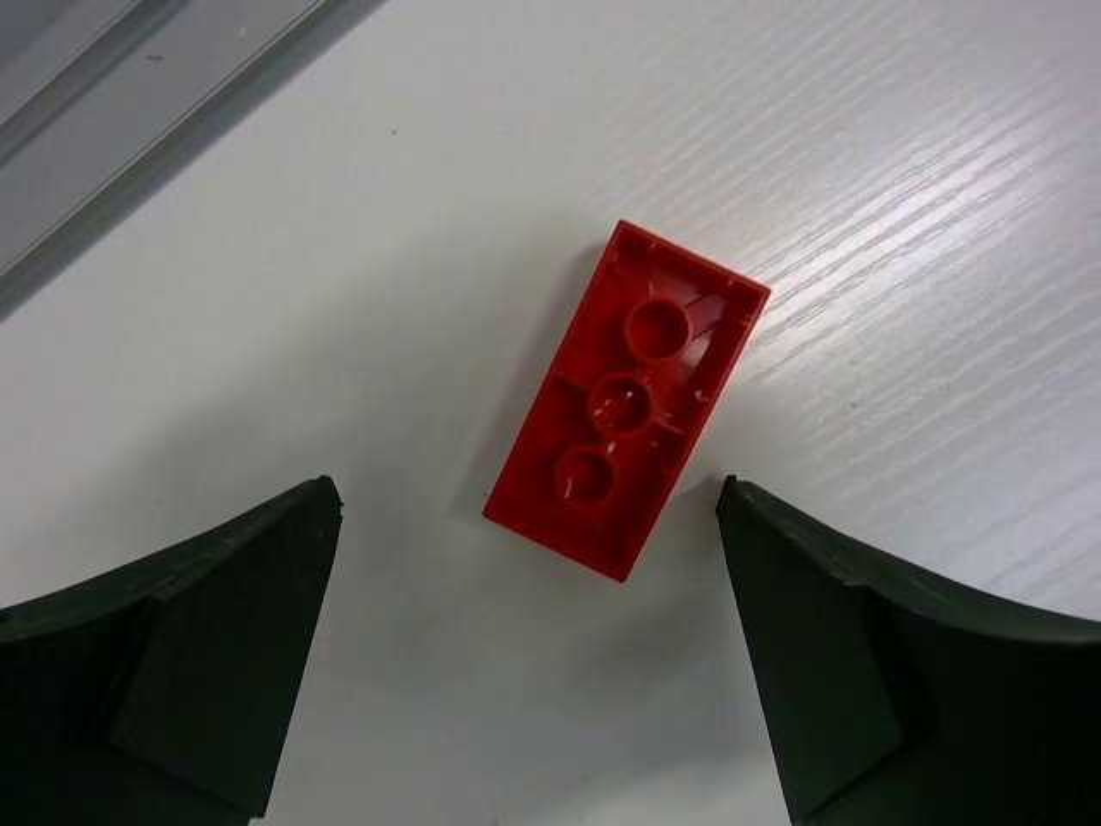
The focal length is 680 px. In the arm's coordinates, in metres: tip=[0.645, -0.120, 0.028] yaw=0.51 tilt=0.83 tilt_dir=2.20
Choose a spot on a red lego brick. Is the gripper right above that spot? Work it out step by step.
Red lego brick: pixel (663, 322)
Where the gripper would land: (526, 497)
Gap right in the image: about 0.029 m
Gap up in the image: about 0.038 m
Image right, in the arm's axes = (cos(yaw), sin(yaw)) = (cos(0.51), sin(0.51)) = (0.873, 0.488)
Image up, in the arm's axes = (-sin(yaw), cos(yaw)) = (-0.488, 0.873)
Move = gap right * image right + gap up * image up = 0.029 * (0.873, 0.488) + 0.038 * (-0.488, 0.873) = (0.007, 0.047) m
Target = tip + move = (0.645, -0.120) + (0.007, 0.047) = (0.652, -0.073) m
Length of the move = sqrt(0.007^2 + 0.047^2) = 0.048 m
Lined up (within 0.02 m)? 0.048 >= 0.02, so no
